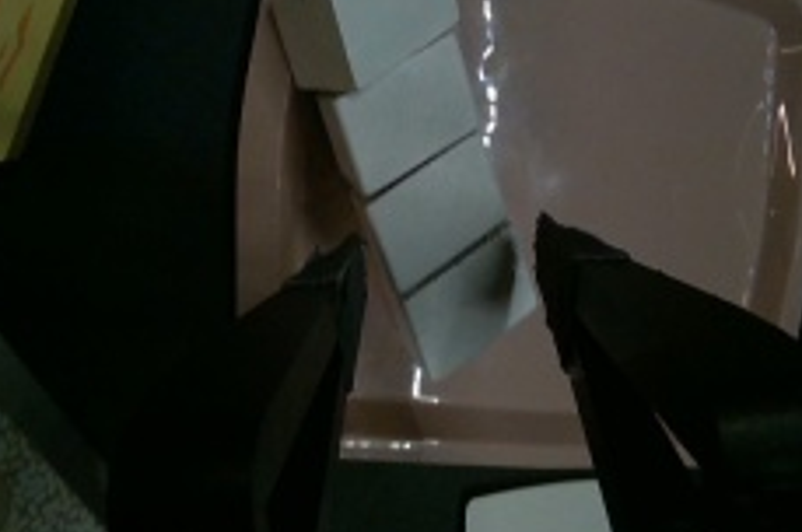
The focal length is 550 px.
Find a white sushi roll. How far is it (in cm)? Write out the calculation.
Pixel: (415, 127)
Endpoints: (337, 152), (468, 85)
Apparent span = sqrt((468 - 337)^2 + (152 - 85)^2) = 147 px
Actual span: about 3.9 cm
Depth = focal length * actual span / apparent span = 550 * 3.9 / 147 = 14.6 cm
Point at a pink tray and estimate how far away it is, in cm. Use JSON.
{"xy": [695, 75], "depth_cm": 22.1}
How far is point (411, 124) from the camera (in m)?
0.151
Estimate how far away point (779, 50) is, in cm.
22.9
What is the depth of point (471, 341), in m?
0.161
